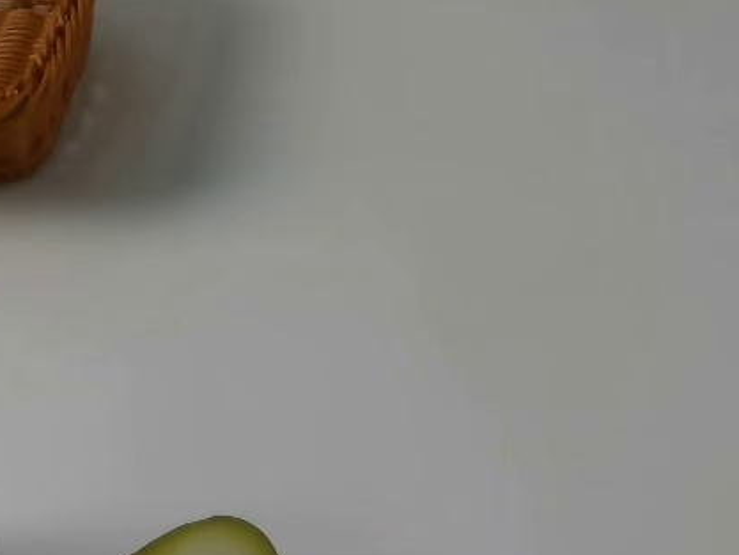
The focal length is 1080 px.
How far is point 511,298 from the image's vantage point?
0.478m

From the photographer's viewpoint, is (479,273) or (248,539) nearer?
(248,539)

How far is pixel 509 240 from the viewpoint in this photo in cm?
50.2

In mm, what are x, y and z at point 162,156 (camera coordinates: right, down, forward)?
(-105, -61, 546)

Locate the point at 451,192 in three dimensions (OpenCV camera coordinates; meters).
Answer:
(0.040, -0.041, 0.524)

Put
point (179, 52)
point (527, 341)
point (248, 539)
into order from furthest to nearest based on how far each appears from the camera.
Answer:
point (179, 52) → point (527, 341) → point (248, 539)

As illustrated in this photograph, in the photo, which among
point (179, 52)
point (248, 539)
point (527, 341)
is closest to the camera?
point (248, 539)

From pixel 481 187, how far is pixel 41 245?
0.210 m

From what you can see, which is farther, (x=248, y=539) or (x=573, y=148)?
(x=573, y=148)

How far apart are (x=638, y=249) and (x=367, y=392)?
148 mm

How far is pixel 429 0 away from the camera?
0.634 metres

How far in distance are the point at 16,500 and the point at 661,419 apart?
0.834ft

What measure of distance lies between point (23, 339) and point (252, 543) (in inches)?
6.62

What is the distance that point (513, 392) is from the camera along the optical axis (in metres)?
0.445

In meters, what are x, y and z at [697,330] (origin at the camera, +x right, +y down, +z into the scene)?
(0.141, 0.023, 0.464)

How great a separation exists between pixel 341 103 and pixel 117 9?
159mm

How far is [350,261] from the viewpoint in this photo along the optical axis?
0.496 metres

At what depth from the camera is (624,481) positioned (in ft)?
1.367

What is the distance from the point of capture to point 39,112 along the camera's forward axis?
0.507 m

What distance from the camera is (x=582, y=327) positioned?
467 mm

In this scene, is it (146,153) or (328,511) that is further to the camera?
(146,153)

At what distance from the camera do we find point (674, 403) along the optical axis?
17.33 inches

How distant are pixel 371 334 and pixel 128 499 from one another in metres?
0.122
